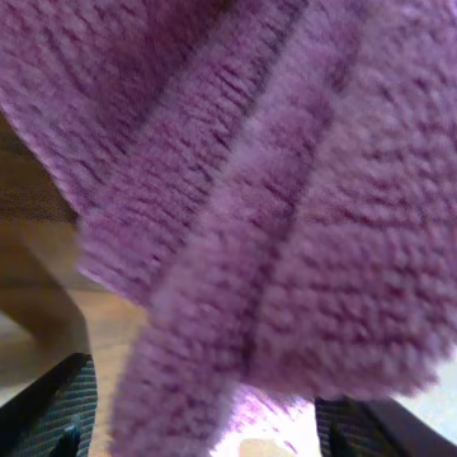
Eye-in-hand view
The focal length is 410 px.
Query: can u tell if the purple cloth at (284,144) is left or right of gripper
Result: Right, that's it.
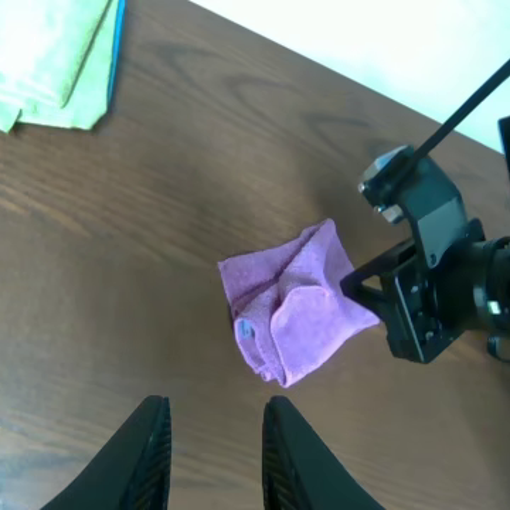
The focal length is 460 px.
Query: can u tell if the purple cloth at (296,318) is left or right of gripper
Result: Right, that's it.
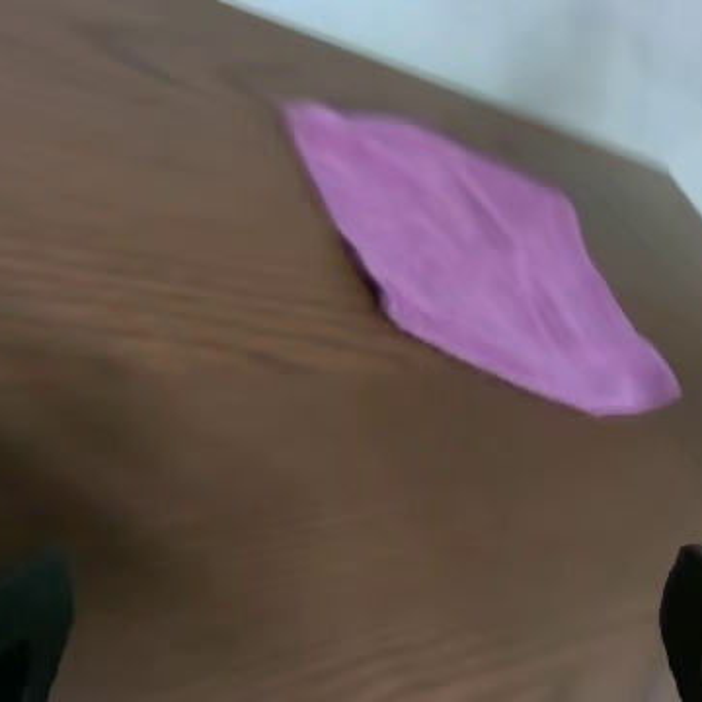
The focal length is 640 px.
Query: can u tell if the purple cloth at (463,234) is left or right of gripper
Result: Right, that's it.
